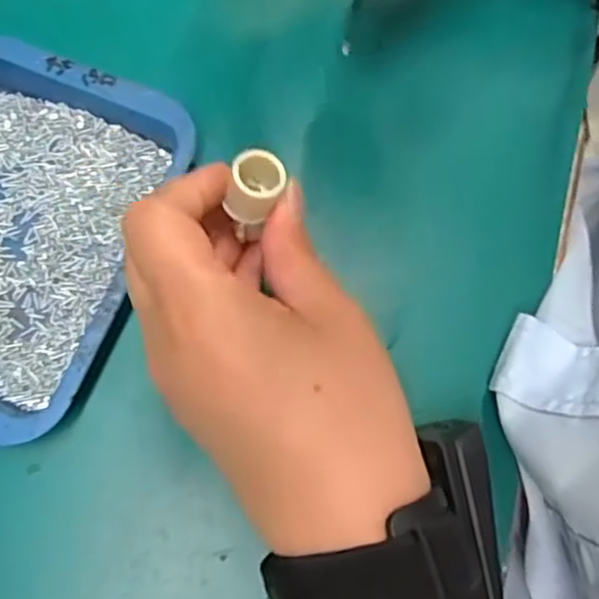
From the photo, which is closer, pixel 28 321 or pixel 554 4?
pixel 28 321

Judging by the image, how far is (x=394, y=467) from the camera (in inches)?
7.97

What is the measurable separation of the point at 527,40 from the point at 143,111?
195 millimetres

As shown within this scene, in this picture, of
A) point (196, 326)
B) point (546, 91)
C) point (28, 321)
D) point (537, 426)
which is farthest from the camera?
point (546, 91)

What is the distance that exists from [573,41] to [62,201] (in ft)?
0.86

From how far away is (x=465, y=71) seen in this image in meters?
0.34

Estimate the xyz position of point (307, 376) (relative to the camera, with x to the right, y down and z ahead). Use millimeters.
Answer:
(2, 22, 197)

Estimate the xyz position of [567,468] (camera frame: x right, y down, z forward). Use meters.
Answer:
(0.087, 0.054, 0.227)

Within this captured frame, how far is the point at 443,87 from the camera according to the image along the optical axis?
0.33m

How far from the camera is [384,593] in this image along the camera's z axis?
191mm

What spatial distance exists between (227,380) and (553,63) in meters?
0.25

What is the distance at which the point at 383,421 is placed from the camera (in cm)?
20.5

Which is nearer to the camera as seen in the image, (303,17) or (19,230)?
(19,230)

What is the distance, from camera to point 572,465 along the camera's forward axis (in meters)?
0.23

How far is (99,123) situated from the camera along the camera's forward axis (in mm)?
301

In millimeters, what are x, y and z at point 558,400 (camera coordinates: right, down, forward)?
(95, 37, 254)

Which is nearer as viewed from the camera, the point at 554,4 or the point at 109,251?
the point at 109,251

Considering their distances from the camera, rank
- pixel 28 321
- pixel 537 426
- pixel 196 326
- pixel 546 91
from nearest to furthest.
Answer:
1. pixel 196 326
2. pixel 537 426
3. pixel 28 321
4. pixel 546 91

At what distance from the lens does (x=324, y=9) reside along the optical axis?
0.36 meters

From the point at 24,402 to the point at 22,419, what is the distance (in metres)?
0.01

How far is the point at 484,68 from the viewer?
1.098 ft

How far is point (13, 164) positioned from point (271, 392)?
0.597 feet
